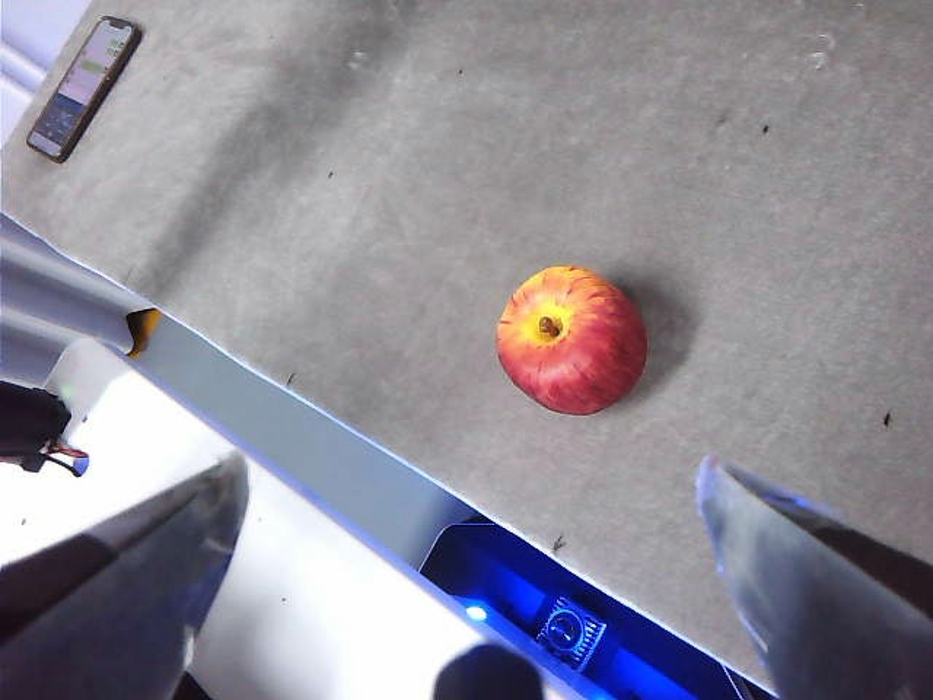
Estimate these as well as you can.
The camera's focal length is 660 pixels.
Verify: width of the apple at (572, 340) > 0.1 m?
no
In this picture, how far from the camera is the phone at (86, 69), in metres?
0.684 m
